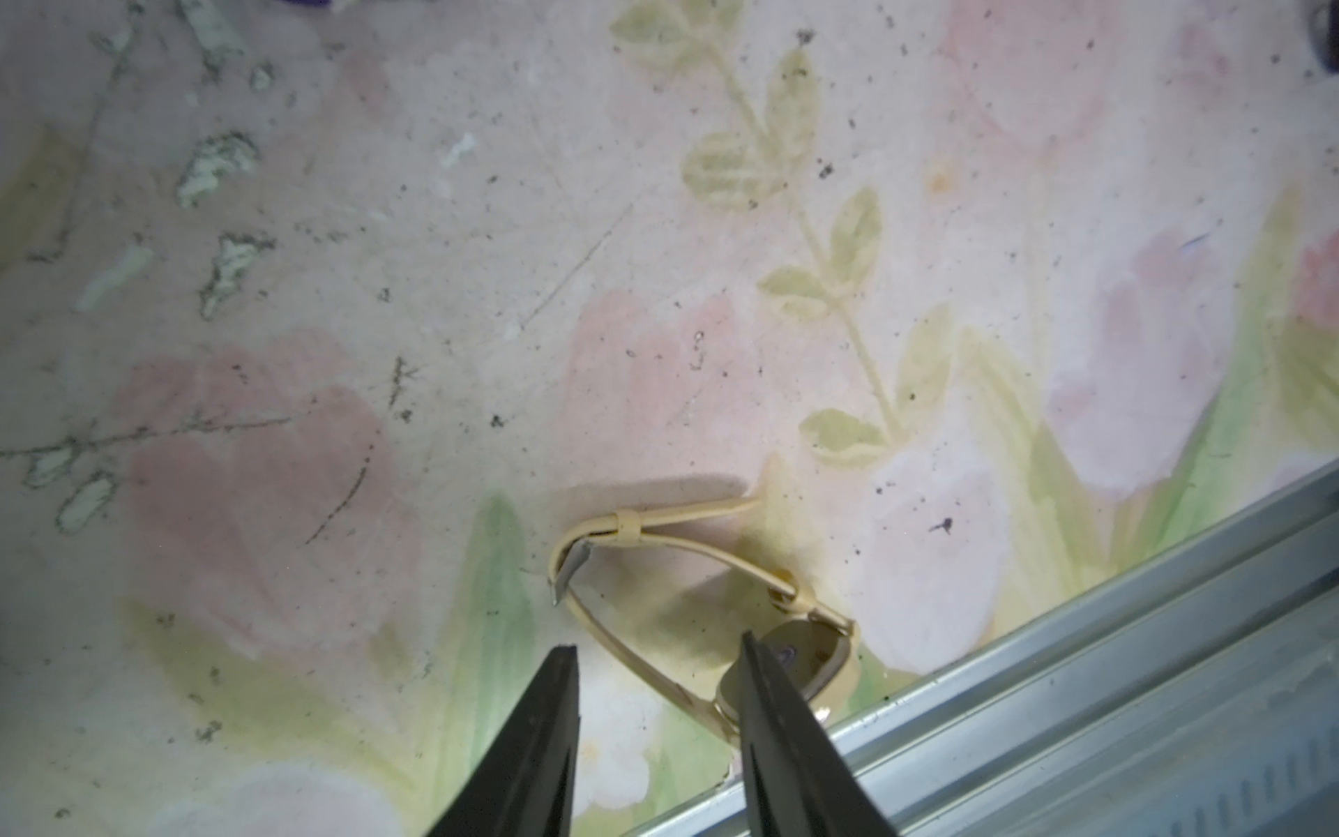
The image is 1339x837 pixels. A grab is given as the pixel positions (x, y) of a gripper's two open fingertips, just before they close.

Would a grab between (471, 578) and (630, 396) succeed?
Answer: No

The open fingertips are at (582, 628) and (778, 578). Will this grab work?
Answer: No

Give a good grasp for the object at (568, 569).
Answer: [[626, 688], [742, 515]]

